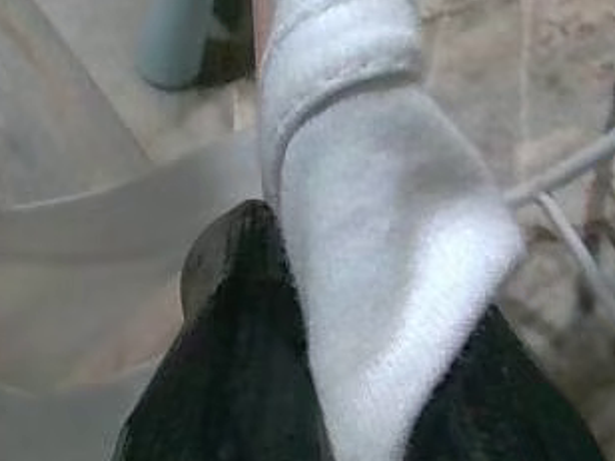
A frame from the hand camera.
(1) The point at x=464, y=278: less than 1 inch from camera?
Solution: no
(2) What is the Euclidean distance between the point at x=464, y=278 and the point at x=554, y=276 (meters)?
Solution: 1.056 meters
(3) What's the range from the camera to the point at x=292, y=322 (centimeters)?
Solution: 6.8 centimeters
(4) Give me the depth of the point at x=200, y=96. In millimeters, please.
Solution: 1013 millimeters
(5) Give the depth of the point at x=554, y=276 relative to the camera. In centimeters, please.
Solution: 107.5 centimeters
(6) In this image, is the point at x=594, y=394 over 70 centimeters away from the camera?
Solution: yes
